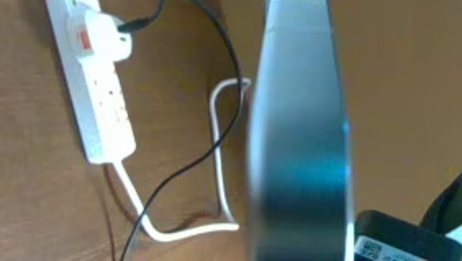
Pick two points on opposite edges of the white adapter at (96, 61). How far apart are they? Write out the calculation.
Physical size ≈ 6.7 cm
Edge pixels: (65, 70), (130, 53)
Size in pixels = √((130 - 65)² + (70 - 53)²) = 67 px
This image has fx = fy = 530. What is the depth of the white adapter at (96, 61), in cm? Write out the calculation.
Distance = focal length × physical size / size in pixels = 530 × 6.7 / 67 = 53.0 cm
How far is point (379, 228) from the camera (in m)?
0.195
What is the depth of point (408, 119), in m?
0.908
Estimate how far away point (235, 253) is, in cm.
81.2
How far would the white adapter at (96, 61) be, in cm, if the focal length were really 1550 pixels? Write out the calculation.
Distance = focal length × physical size / size in pixels = 1550 × 6.7 / 67 = 155.0 cm
